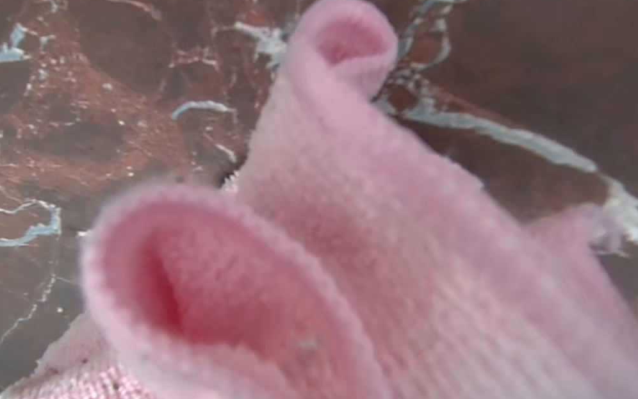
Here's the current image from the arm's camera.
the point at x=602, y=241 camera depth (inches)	4
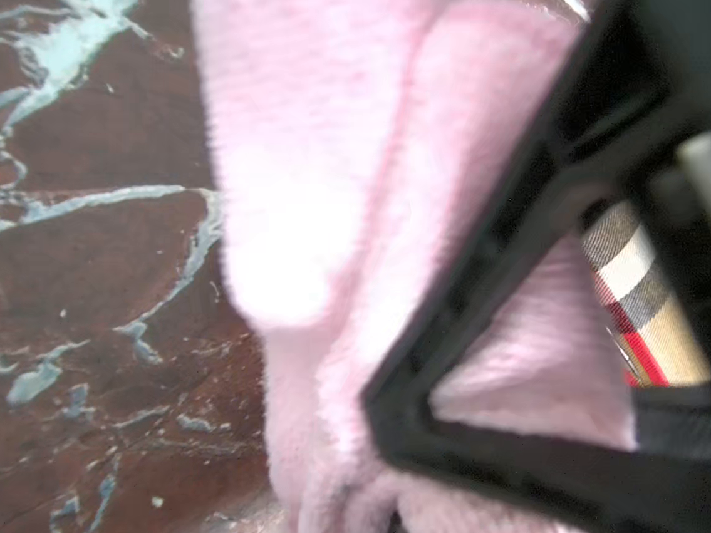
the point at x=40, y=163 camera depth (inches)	6
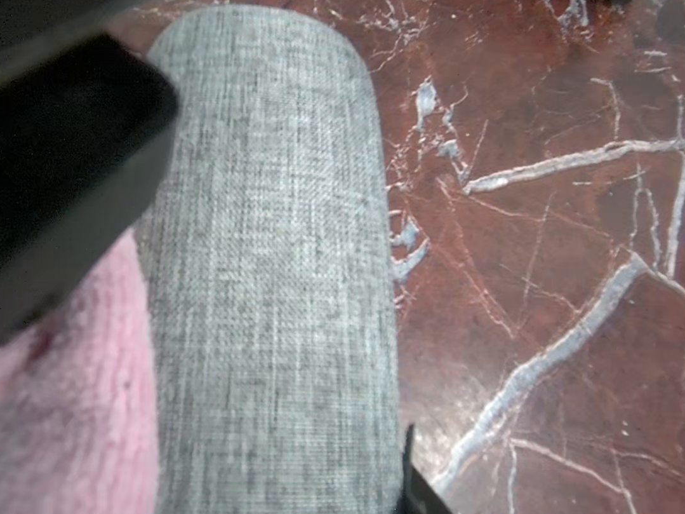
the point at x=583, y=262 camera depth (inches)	6
